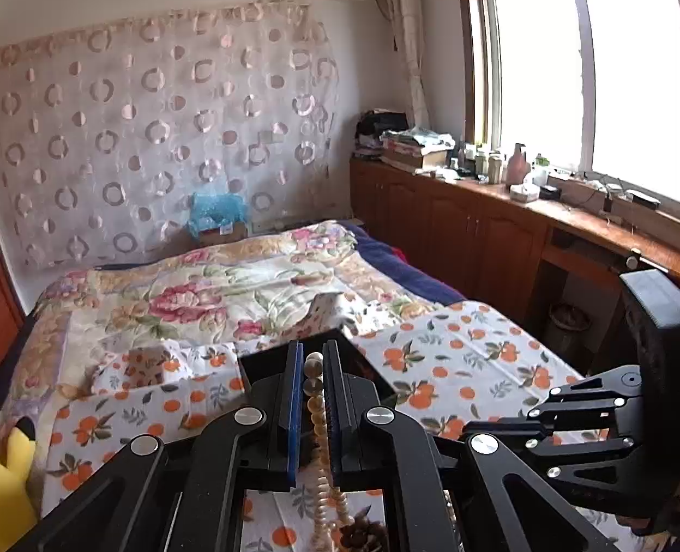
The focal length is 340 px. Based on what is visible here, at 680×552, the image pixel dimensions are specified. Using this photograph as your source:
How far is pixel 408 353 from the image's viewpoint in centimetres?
44.8

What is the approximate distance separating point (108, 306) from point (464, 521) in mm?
1297

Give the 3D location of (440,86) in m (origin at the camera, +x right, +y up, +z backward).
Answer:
(0.687, 1.233, -1.884)

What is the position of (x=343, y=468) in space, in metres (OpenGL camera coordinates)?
(0.001, -0.043, -0.066)

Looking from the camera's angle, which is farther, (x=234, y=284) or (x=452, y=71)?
(x=452, y=71)

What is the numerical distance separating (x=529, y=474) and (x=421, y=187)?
1.864 metres

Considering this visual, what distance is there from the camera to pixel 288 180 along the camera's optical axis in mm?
2145

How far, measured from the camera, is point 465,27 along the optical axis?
152.9 centimetres

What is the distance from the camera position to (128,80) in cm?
138.9

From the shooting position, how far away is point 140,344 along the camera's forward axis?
0.851 m

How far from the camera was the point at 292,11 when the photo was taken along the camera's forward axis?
65.07 inches

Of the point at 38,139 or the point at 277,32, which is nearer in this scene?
the point at 38,139

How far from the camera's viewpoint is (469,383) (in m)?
0.393

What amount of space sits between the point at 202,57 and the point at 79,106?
791 millimetres

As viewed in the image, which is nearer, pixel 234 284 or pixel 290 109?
pixel 234 284

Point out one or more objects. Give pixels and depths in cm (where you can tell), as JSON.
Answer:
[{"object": "white pearl necklace", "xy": [322, 436]}, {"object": "floral quilt", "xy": [216, 289], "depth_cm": 116.3}]

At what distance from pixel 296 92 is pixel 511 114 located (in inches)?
53.74

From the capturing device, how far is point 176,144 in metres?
1.721
